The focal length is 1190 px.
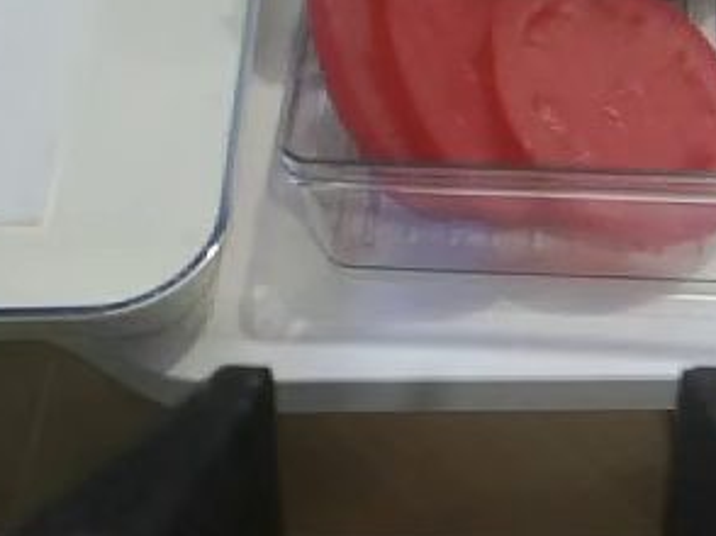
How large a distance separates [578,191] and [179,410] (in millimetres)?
178

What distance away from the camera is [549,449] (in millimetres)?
1125

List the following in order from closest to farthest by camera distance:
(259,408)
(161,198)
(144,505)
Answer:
(144,505) → (259,408) → (161,198)

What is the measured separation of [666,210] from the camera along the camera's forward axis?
27.9 cm

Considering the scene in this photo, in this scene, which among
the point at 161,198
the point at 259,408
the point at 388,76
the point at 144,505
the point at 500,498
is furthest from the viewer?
the point at 500,498

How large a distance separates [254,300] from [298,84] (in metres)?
0.062

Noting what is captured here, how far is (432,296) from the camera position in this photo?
12.28 inches

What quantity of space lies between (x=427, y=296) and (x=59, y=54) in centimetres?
14.0

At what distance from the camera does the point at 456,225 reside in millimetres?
293

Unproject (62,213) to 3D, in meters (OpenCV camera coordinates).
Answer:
(-0.080, -0.015, 0.334)

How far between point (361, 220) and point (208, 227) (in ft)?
0.153

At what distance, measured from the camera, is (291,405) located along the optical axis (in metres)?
0.310

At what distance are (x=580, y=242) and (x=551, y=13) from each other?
6.8 centimetres

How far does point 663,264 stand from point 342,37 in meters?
0.101

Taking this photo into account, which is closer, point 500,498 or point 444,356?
point 444,356

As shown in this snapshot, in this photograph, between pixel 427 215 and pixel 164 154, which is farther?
pixel 164 154

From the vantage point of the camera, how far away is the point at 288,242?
32.5cm

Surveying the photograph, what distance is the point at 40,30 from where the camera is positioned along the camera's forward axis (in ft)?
1.222

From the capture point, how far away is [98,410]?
1167 millimetres

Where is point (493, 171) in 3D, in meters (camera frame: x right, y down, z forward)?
(0.031, -0.022, 0.271)

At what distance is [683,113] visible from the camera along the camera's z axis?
315 millimetres

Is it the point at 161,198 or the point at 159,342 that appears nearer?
the point at 159,342

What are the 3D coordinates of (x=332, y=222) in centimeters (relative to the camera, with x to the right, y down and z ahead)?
(-0.6, -1.2, 30.4)
